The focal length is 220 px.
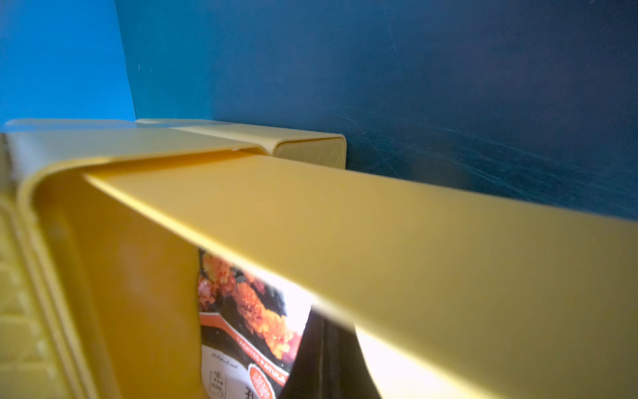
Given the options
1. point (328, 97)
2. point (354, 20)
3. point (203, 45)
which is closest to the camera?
point (354, 20)

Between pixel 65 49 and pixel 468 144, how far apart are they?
1.956 ft

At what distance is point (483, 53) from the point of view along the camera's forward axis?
0.11 meters

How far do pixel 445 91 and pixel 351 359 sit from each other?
0.13 metres

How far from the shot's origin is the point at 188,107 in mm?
301

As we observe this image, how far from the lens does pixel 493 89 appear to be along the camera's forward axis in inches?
4.44

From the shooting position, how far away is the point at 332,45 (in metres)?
0.16

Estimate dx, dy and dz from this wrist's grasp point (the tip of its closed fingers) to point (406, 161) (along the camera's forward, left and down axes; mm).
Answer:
(51, -52, -69)

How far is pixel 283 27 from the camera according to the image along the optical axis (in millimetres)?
182

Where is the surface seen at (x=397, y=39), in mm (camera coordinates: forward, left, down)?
(134, -48, -85)

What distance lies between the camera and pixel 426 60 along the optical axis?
0.418ft

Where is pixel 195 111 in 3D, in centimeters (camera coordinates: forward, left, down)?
(29.1, 15.9, -9.6)

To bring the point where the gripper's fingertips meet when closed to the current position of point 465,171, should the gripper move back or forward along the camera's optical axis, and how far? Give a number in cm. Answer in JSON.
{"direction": "forward", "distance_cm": 3.2}

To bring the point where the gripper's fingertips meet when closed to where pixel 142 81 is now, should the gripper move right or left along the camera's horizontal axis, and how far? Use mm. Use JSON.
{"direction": "left", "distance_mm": 306}

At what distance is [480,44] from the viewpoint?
0.11 m

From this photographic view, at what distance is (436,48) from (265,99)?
0.475 ft

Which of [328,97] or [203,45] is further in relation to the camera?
[203,45]

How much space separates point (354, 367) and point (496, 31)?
0.15 m

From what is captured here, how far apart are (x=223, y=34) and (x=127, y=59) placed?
1.032ft

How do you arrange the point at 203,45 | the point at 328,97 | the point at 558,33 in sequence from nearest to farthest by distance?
1. the point at 558,33
2. the point at 328,97
3. the point at 203,45

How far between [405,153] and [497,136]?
4.7cm

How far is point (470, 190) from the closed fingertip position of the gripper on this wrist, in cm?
10.2

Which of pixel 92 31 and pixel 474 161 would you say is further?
pixel 92 31

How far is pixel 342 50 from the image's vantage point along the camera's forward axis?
6.15 inches

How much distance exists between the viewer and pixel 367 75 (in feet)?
0.49

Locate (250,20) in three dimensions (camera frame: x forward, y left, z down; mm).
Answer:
(203, 62, -144)

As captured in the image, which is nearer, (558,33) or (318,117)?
(558,33)
